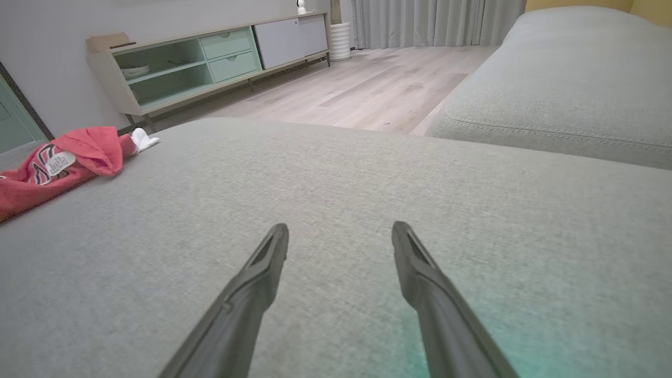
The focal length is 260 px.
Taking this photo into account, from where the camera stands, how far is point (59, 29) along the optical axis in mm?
1337

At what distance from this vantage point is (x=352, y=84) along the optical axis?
79.30 inches

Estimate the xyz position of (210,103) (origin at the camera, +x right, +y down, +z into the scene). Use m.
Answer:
(-1.032, -0.871, 2.098)

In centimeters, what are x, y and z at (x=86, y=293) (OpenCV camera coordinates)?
(-14.4, 4.8, 14.3)

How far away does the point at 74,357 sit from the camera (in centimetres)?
11.3

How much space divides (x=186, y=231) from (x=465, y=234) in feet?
0.566

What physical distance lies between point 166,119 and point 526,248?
226.5 centimetres

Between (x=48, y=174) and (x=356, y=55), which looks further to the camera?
(x=356, y=55)

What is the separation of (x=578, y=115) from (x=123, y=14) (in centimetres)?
233.8

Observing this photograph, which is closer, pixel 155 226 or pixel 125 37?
pixel 155 226

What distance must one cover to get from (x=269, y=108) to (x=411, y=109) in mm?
957

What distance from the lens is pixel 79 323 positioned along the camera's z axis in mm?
128

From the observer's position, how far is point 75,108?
1.517 metres

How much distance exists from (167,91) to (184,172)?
1.970 m

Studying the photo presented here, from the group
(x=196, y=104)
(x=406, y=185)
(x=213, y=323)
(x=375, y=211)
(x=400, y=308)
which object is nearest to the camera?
(x=213, y=323)

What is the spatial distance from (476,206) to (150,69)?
218.7 cm

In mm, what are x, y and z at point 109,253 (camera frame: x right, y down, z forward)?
(-151, 29, 168)

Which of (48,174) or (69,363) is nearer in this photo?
(69,363)

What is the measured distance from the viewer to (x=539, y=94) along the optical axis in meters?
0.371

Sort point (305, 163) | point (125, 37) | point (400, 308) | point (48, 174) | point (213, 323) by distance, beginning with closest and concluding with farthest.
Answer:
point (213, 323) < point (400, 308) < point (305, 163) < point (48, 174) < point (125, 37)

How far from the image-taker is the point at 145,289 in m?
0.138

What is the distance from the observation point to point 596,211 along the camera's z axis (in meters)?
0.138

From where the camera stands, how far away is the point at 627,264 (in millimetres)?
108
